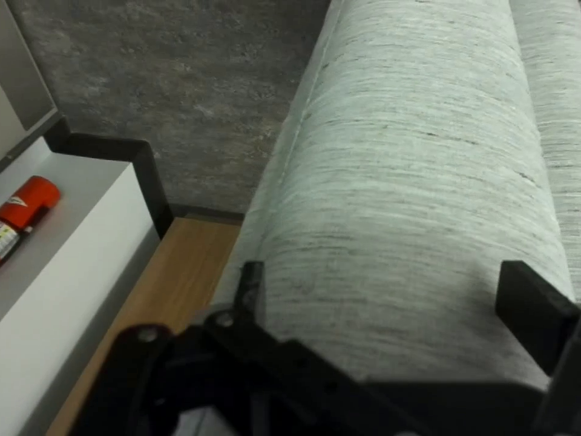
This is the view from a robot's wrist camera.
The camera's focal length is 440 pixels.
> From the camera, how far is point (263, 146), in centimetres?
It's 190.9 cm away.
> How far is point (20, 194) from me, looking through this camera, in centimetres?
The depth is 181.0 cm.
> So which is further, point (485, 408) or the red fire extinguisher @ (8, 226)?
The red fire extinguisher @ (8, 226) is the more distant one.
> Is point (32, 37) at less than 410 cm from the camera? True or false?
True.
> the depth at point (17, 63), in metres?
Point (17, 63) sits about 1.863 m away.
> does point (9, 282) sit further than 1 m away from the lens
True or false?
True.
